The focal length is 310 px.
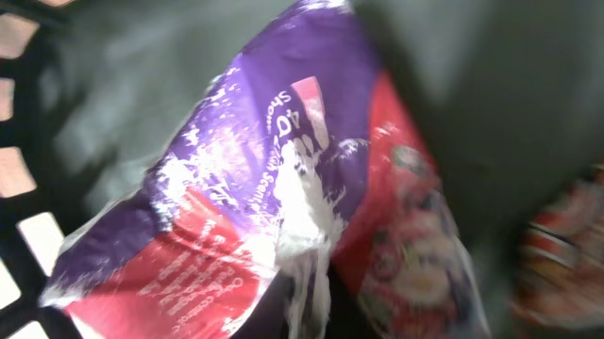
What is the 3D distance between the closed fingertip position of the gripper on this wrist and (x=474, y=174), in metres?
0.089

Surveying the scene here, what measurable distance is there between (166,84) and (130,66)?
17 millimetres

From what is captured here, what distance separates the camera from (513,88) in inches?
4.87

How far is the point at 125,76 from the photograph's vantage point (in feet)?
0.429

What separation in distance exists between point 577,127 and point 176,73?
0.168m

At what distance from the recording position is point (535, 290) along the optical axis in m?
0.117

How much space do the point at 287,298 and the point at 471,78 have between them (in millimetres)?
112

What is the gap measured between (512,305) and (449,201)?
0.049 m

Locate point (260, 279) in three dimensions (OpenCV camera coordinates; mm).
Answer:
(-15, 37, 103)

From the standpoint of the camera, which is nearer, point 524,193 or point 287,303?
point 287,303

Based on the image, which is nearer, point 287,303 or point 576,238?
point 287,303

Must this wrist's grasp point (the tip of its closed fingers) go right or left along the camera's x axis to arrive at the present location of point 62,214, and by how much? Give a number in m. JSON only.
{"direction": "left", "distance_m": 0.105}

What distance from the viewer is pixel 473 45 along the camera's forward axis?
121 millimetres

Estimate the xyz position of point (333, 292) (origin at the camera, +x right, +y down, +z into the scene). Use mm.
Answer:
(7, 29, 72)

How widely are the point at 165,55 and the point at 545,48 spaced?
15.3 centimetres

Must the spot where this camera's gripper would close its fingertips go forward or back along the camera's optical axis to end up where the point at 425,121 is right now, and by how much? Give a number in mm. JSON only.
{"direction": "forward", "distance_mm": 34}

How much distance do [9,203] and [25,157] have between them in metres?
0.020

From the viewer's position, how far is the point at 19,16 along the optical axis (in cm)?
10.5

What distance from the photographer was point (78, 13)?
115 millimetres

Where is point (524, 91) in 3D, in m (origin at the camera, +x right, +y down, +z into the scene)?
(0.089, -0.032, 0.124)

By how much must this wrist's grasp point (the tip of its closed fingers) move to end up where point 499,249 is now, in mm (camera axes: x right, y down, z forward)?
(89, 2, 42)

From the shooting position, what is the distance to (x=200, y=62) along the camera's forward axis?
128mm

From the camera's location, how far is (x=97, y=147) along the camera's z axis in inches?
5.45

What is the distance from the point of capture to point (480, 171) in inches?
5.18

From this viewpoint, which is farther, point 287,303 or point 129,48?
point 129,48
